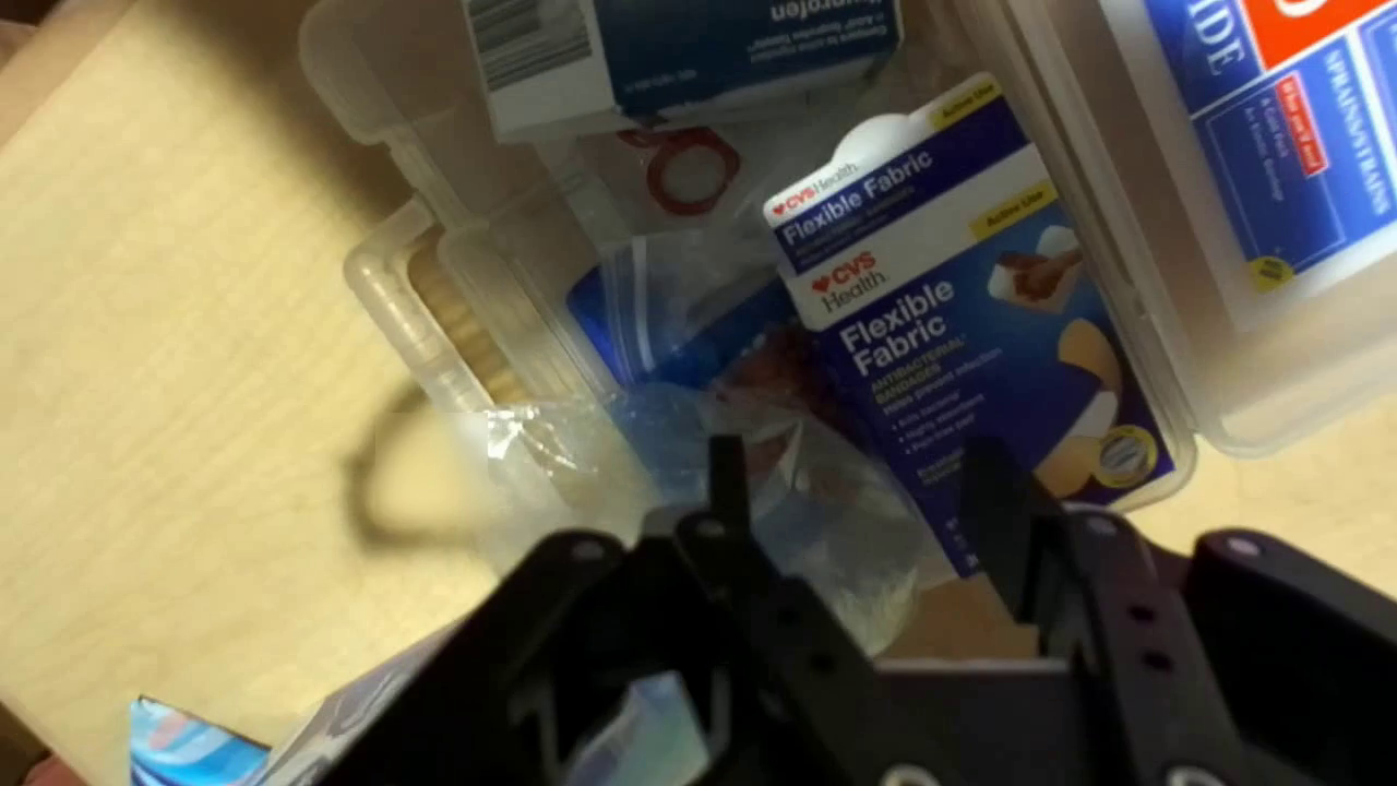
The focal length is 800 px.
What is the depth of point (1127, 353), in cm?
23.2
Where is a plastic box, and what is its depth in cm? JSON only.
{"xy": [360, 67], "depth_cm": 23.6}
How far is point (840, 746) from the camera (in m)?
0.073
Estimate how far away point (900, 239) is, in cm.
21.5
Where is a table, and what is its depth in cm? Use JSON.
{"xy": [165, 381], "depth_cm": 35.7}
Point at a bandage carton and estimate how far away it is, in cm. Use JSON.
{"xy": [959, 305], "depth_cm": 22.0}
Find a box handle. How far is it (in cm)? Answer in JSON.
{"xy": [406, 324], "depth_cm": 27.4}
